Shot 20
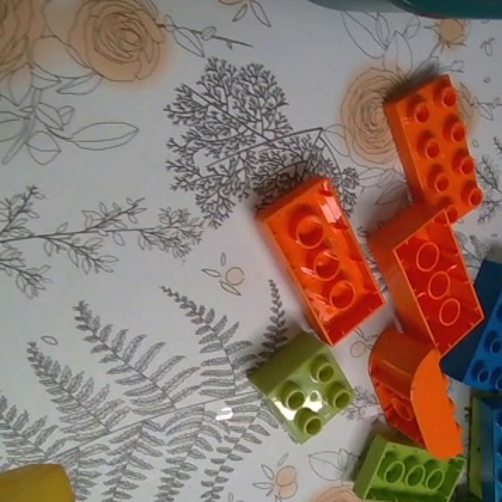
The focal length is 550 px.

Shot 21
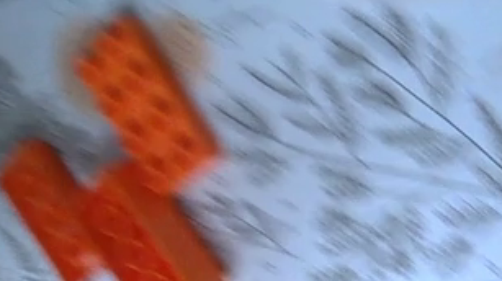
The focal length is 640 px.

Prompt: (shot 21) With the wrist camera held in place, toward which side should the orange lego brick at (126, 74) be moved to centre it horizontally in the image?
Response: right

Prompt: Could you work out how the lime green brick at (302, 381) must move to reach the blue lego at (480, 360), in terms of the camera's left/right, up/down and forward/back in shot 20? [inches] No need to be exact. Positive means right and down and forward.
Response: +3, +0, +2

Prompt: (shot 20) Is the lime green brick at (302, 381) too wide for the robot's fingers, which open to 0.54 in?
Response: yes

